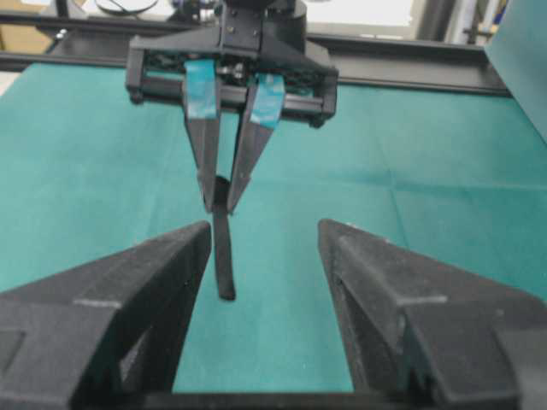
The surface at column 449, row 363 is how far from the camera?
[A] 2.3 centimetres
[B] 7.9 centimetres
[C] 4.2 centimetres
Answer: [B]
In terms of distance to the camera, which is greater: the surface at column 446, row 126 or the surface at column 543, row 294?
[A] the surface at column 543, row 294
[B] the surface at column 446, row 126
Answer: [B]
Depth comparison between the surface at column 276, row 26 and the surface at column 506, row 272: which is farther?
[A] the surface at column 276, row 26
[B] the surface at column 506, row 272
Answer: [A]
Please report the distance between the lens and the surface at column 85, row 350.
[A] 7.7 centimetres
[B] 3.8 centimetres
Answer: [A]
